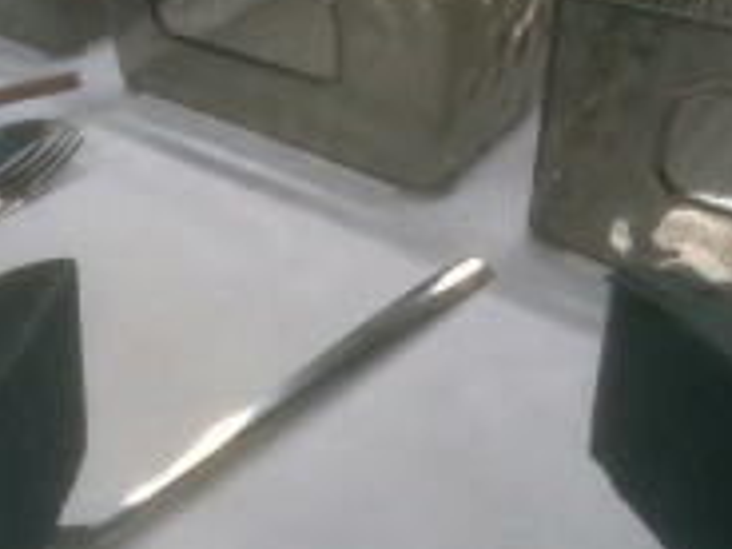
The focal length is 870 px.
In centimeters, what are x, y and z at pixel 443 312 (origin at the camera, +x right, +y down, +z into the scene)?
(2.0, 1.0, 24.0)

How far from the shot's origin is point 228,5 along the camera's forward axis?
0.29m

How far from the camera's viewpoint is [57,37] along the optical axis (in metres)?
0.36

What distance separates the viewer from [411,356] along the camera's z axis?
22.7 cm

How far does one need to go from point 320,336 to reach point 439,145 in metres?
0.07

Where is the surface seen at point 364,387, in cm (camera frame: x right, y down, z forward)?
(-0.1, 2.8, 21.9)

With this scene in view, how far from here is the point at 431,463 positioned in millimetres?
201

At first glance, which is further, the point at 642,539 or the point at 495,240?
the point at 495,240

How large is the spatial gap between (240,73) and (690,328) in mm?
230

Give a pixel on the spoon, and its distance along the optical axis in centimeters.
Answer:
[296, 387], 21.8 centimeters

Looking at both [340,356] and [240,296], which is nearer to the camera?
[340,356]

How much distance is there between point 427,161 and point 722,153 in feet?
0.27

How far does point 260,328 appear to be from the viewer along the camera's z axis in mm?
236

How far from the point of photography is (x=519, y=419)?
8.30 inches

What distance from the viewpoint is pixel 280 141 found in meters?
0.30

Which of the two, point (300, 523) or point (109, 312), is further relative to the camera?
point (109, 312)

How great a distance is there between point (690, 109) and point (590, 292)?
54 millimetres

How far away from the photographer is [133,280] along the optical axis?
0.25m
